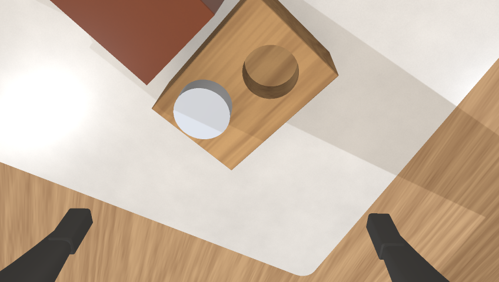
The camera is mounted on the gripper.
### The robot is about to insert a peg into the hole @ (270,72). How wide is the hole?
0.04 metres.

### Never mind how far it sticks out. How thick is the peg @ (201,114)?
0.04 metres.

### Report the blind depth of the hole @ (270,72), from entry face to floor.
0.02 metres.

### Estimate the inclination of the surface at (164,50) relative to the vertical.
90 degrees.

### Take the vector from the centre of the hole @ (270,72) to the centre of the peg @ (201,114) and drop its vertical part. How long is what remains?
0.05 metres.

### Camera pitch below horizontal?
59 degrees.

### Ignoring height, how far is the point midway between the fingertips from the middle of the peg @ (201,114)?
0.03 metres.

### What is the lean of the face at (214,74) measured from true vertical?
90 degrees.

